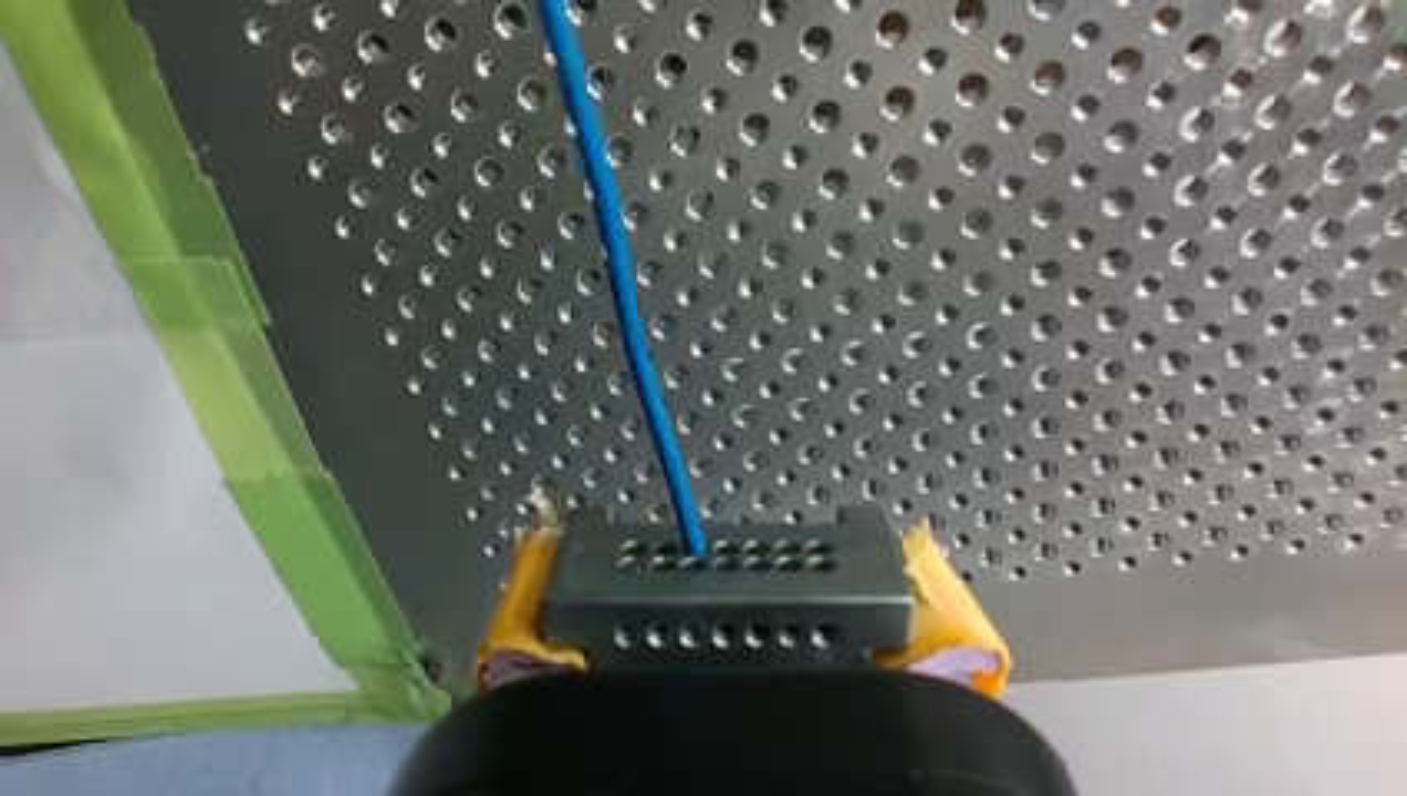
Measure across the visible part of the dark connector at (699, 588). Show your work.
True size ≈ 3.9 cm
Opposite edges: (549, 588), (907, 588)
Apparent size = 907 - 549 = 358 px
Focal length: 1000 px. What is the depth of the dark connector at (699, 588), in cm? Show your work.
Distance from the camera = focal length × true size / apparent size = 1000 × 3.9 / 358 = 10.9 cm
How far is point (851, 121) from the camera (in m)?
0.28
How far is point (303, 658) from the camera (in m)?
0.45
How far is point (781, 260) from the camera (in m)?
0.31
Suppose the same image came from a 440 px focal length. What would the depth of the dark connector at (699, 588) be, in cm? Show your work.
Distance from the camera = focal length × true size / apparent size = 440 × 3.9 / 358 = 4.8 cm
